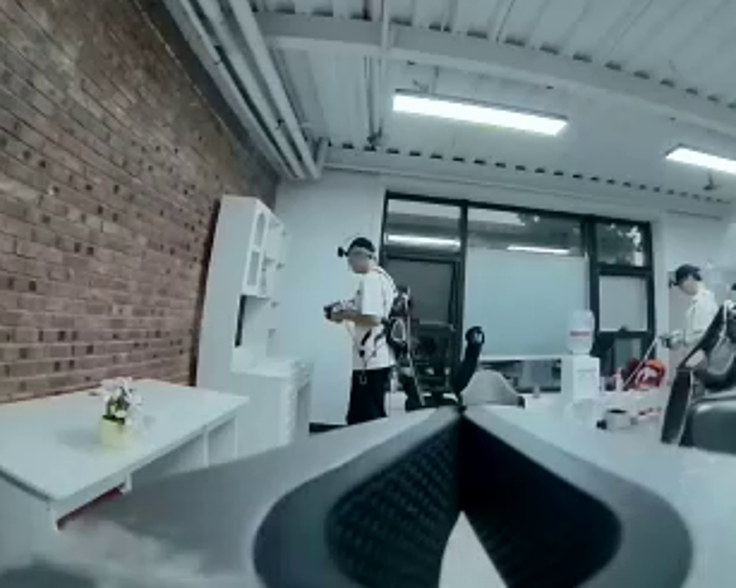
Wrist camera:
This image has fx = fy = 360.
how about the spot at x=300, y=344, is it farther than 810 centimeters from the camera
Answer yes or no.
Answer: No
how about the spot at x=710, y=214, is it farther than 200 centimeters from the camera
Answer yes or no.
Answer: Yes
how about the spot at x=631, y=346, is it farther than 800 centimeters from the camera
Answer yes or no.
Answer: No
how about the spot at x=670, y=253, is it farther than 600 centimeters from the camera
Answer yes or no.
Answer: No
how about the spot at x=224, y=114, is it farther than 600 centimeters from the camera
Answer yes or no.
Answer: No
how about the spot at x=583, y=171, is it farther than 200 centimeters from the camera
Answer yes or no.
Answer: Yes
